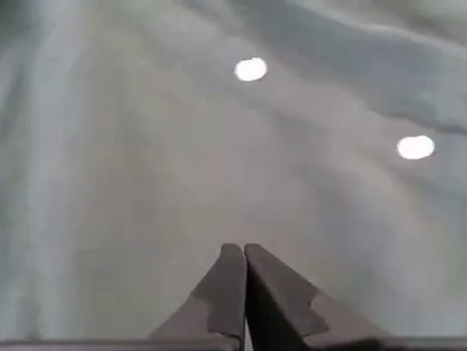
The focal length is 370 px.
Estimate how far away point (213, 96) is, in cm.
21.2
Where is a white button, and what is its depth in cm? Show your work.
Pixel: (250, 69)
Edges: (235, 73), (266, 66)
Span in the image = √((266 - 235)² + (73 - 66)²) = 32 px
True span ≈ 2.0 cm
Depth = focal length · true span / span in the image = 370 · 2.0 / 32 = 23.1 cm
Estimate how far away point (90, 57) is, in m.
0.206
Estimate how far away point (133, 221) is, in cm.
19.4
